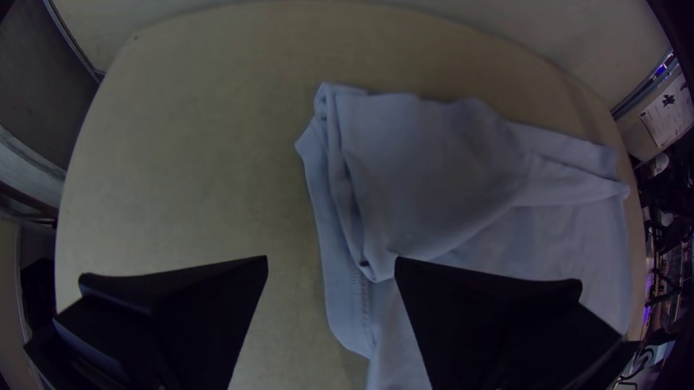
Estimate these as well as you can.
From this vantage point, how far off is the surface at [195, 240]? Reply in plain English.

I'd estimate 167 millimetres.

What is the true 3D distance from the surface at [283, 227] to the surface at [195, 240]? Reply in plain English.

Just about 69 millimetres.

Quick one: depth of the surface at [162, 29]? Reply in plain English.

It's 244 millimetres away.

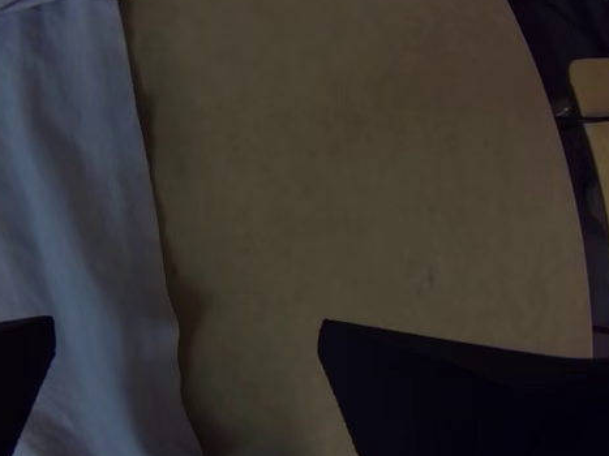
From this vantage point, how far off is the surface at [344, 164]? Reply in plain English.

I'd estimate 250 millimetres.

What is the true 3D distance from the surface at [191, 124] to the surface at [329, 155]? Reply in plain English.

Just about 78 millimetres.

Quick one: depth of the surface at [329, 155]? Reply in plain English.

It's 248 millimetres away.

